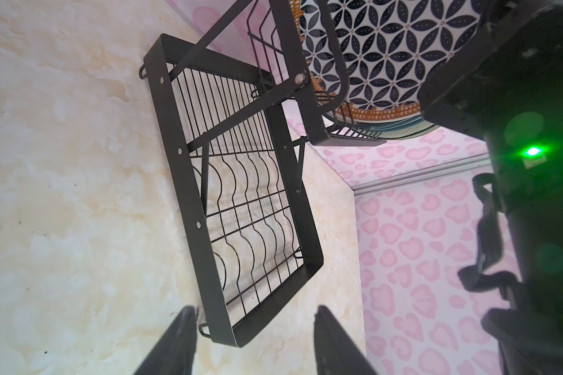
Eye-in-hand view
To bring the tool in line with the dish rack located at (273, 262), nudge it right.
The approach-axis offset between the TCP and the dish rack is 12.1 inches.
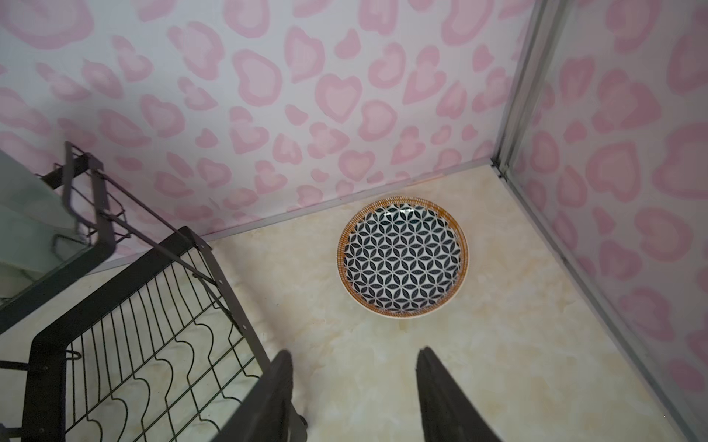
To bring the tool in line with the black-white geometric plate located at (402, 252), nudge it right.
The approach-axis offset between the TCP and the black-white geometric plate is 11.5 inches.
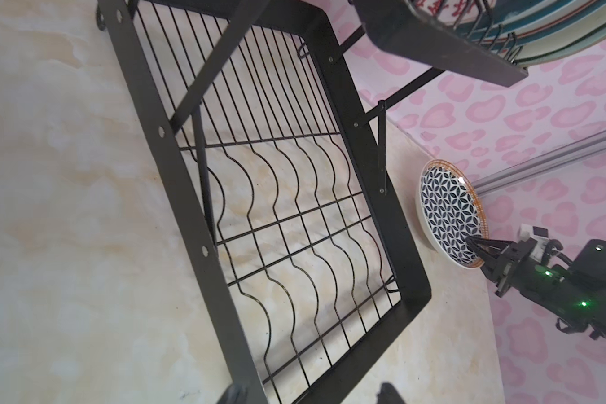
To bring the tool in line with the dish rack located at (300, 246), nudge it left.
The approach-axis offset between the TCP and the dish rack is 9.8 inches.
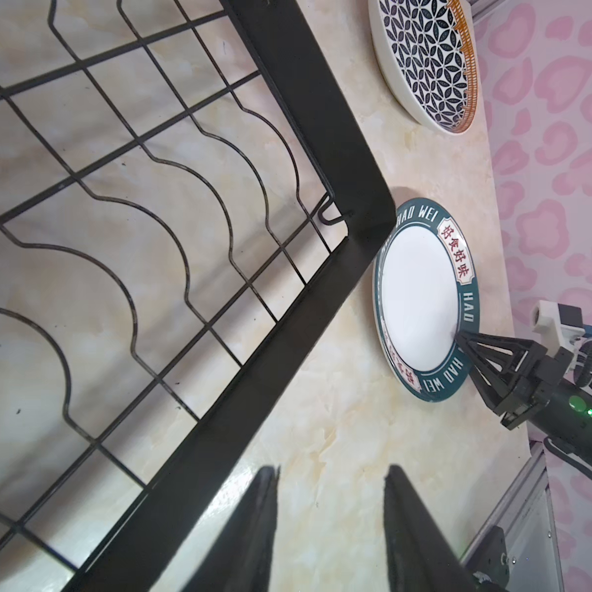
To bring the tool in line with the dish rack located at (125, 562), nudge it left.
The approach-axis offset between the TCP and the plate located at (425, 270) is 11.3 inches.
